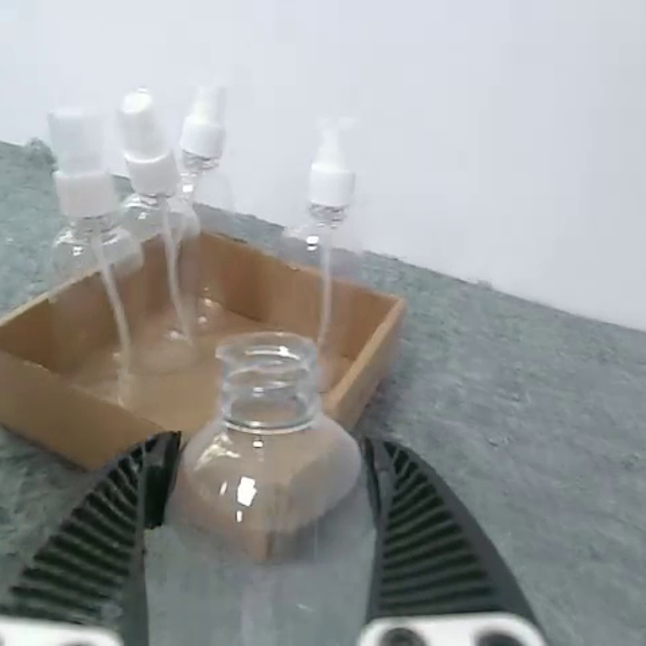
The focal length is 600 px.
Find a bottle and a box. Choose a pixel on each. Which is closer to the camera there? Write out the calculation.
Bottle: pixel (96, 296), depth ≈ 28.5 cm
Box: pixel (76, 423), depth ≈ 25.9 cm
Comparison: 25.9 < 28.5
Answer: box
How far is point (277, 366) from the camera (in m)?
0.115
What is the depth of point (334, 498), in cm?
11.3
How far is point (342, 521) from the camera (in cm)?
11.3
